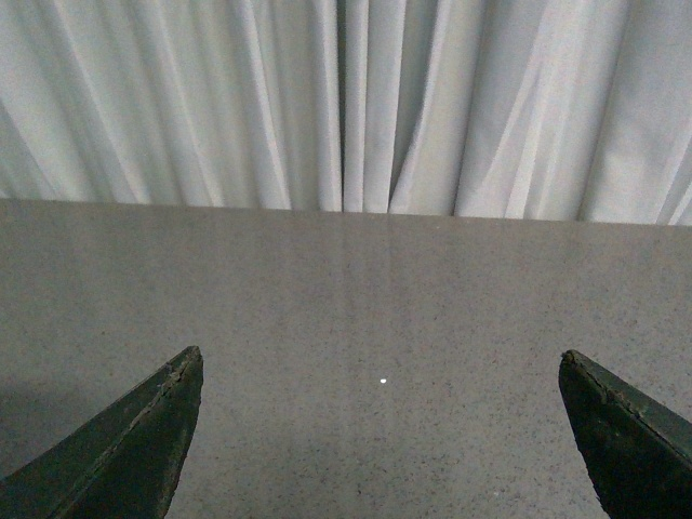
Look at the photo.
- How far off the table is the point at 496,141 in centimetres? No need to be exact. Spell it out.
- Thirteen centimetres
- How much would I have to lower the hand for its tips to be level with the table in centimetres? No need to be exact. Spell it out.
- Twenty-three centimetres
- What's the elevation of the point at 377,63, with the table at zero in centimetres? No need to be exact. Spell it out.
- Twenty-three centimetres
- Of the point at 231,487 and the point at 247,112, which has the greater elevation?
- The point at 247,112
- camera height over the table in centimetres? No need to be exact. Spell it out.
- Thirty centimetres
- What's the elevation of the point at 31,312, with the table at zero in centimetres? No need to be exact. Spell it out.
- Zero centimetres
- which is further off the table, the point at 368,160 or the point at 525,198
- The point at 368,160
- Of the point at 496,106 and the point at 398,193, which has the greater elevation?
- The point at 496,106
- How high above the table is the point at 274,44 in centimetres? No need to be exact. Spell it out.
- Twenty-five centimetres
